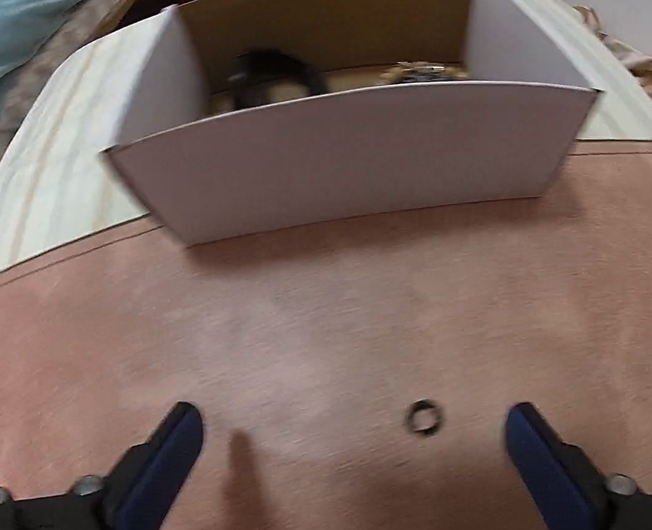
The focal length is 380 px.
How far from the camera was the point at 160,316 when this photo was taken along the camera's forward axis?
0.517 ft

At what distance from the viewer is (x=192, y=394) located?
141 mm

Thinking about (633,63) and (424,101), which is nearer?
(424,101)

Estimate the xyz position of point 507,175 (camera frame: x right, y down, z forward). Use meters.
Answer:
(0.078, -0.040, 0.149)

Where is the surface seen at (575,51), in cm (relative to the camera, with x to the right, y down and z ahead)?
(20.1, -18.4, 22.8)

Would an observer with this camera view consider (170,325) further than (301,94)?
No

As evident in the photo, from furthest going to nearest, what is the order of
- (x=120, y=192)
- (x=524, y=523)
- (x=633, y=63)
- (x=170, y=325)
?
(x=633, y=63), (x=120, y=192), (x=170, y=325), (x=524, y=523)

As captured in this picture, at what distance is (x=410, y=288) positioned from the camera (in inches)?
5.94

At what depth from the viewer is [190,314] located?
15.7 cm

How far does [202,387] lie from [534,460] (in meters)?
0.12

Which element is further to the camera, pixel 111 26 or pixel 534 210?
pixel 111 26

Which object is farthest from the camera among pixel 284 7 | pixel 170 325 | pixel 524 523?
pixel 284 7

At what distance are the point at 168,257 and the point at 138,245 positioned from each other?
0.87 inches

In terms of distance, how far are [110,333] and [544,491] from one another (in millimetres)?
181

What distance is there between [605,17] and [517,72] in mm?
893

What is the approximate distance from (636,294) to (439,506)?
135mm

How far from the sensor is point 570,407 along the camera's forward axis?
0.12 metres

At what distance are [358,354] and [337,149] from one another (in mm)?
76

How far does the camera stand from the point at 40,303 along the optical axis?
0.557 ft

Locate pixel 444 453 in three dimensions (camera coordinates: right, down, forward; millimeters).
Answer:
(43, 68, 120)

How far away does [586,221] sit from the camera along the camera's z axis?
0.16m

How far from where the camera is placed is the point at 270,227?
16.6 cm

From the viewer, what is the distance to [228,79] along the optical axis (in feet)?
0.69
